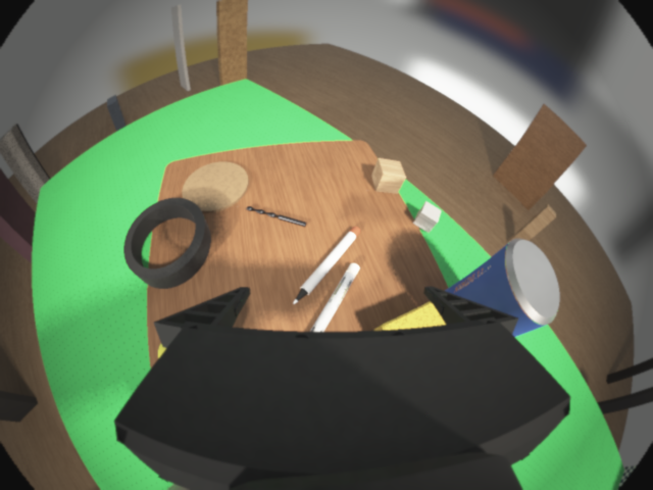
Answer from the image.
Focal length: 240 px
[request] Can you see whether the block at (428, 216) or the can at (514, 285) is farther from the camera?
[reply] The block.
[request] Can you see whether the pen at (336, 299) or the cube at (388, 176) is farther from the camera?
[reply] The cube.
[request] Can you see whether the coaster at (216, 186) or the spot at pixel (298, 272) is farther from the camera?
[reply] The coaster at (216, 186).
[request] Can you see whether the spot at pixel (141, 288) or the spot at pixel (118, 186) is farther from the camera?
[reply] The spot at pixel (118, 186).
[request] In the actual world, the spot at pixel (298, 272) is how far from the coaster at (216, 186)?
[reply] 0.148 m.
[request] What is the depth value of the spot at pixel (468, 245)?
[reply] 0.281 m.
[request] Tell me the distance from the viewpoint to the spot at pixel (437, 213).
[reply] 0.263 m.
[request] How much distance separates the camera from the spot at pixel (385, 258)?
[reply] 0.246 m.
